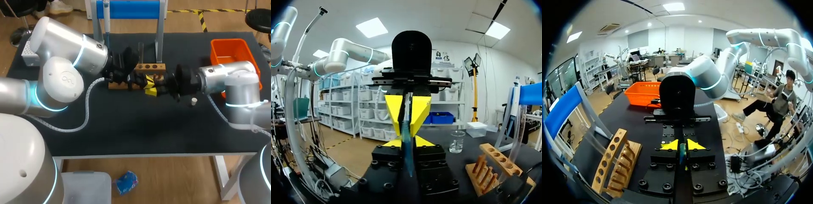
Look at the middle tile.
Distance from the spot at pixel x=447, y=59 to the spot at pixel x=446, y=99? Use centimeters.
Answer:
117.3 cm
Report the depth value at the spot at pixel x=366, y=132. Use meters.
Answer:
2.100 m
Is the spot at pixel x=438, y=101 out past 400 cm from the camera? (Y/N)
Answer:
N
